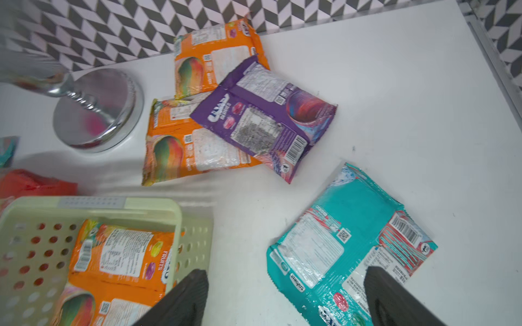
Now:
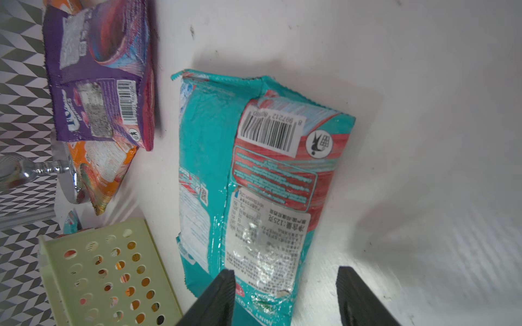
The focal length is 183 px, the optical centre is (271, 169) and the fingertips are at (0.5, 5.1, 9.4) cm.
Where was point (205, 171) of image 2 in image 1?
[353, 224]
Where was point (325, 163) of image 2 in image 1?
[424, 257]
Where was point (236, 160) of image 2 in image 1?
[384, 232]
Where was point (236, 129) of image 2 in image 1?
[389, 219]
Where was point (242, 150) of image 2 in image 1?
[390, 230]
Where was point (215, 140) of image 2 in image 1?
[370, 214]
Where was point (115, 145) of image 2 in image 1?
[238, 153]
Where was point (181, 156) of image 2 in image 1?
[326, 202]
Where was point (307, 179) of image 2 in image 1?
[416, 260]
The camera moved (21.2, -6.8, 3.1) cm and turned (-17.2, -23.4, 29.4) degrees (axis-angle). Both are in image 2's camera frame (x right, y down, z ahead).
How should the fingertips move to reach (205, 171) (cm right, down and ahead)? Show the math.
In image 1: (353, 224)
Lens distortion: small
With the camera's turn undone = (353, 224) rotated by (17.2, 23.4, -29.4) degrees = (476, 91)
Parallax in x = 476 - 205 = 271 px
Pixels from centre = 476 - 271 = 205 px
Depth = (focal length * move right - pixels from centre * move ahead) / parallax = (183 * 21.2 - 205 * 3.1) / 271 = (3879.6 - 635.5) / 271 = 3244.1 / 271 = 12.0 cm
Right of the camera = (x - centre x) * depth / focal length = (205 - 271) * 12.0 / 183 = -4.3 cm
Down from the camera = (y - centre y) * depth / focal length = (171 - 169) * 12.0 / 183 = 0.1 cm
From the fingertips = (right, down, depth) - fingertips = (-4.3, 0.1, 12.0) - (0.5, 5.1, 9.4) = (-4.8, -5.0, 2.6) cm
If I closed now, would that point be between the fingertips? no
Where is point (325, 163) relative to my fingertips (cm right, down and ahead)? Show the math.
In image 1: (424, 257)
Lens distortion: small
With the camera's turn undone = (424, 257) rotated by (17.2, 23.4, -29.4) degrees = (651, 69)
Parallax in x = 651 - 325 = 326 px
Pixels from centre = 651 - 271 = 380 px
Depth = (focal length * move right - pixels from centre * move ahead) / parallax = (183 * 21.2 - 380 * 3.1) / 326 = (3879.6 - 1178) / 326 = 2701.6 / 326 = 8.3 cm
Right of the camera = (x - centre x) * depth / focal length = (325 - 271) * 8.3 / 183 = 2.4 cm
Down from the camera = (y - centre y) * depth / focal length = (163 - 169) * 8.3 / 183 = -0.3 cm
From the fingertips = (right, down, depth) - fingertips = (2.4, -0.3, 8.3) - (0.5, 5.1, 9.4) = (1.9, -5.4, -1.1) cm
If I closed now, would that point be between the fingertips? no
